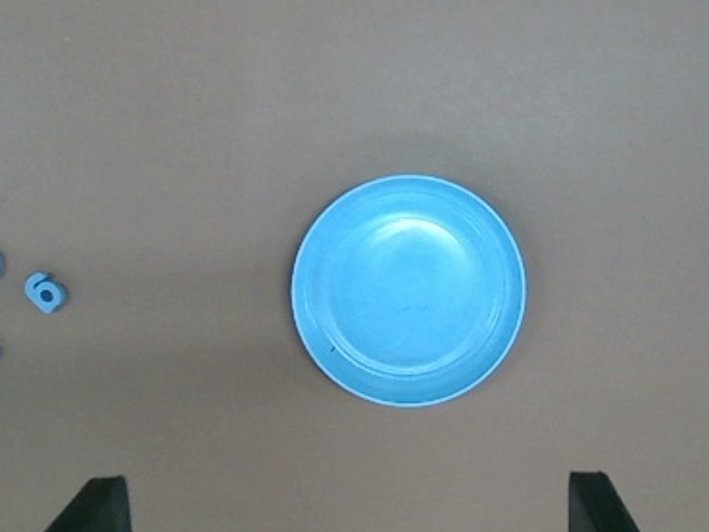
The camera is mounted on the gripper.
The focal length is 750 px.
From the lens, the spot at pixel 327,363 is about 64.3 centimeters away.
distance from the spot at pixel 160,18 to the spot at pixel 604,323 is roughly 46.7 centimeters
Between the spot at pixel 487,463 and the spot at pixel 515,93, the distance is 32.9 centimeters.
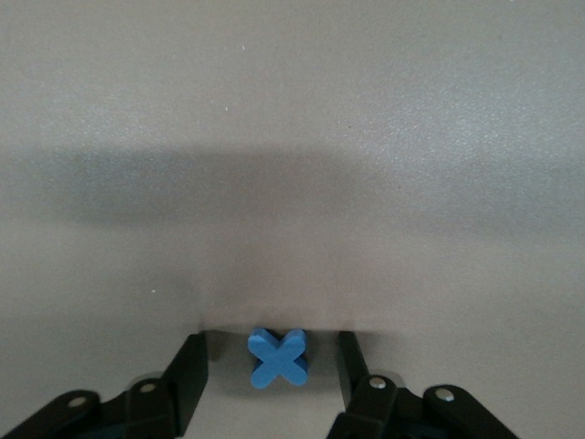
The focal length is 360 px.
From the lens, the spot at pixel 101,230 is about 15.2 centimeters away.
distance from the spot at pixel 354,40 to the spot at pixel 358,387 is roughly 12.3 centimeters
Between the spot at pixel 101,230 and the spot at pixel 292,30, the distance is 11.4 centimeters.
